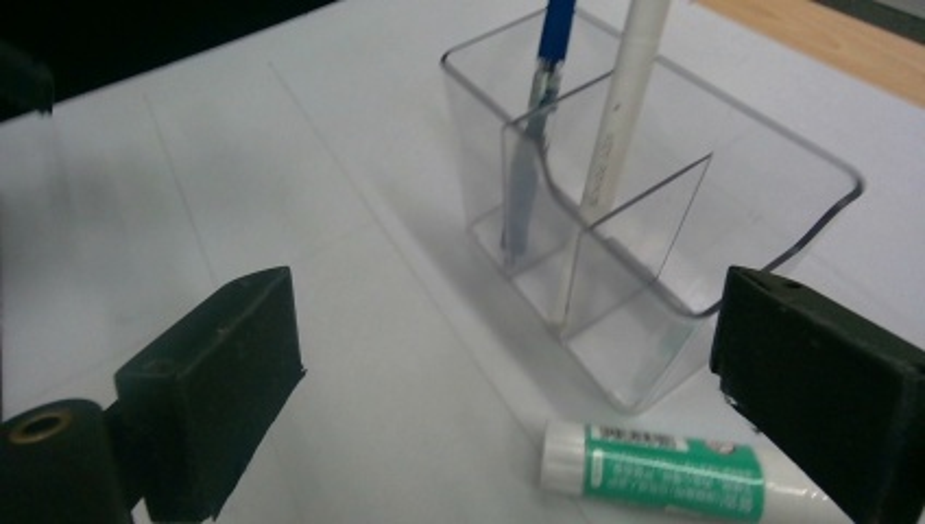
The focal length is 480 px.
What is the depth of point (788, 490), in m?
0.151
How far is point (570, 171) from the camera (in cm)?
19.7
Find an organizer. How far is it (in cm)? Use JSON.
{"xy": [734, 191], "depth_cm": 16.5}
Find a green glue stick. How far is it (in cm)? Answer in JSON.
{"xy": [734, 483], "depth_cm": 15.4}
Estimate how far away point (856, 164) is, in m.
0.257
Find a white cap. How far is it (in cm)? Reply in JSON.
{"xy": [563, 444], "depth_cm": 16.6}
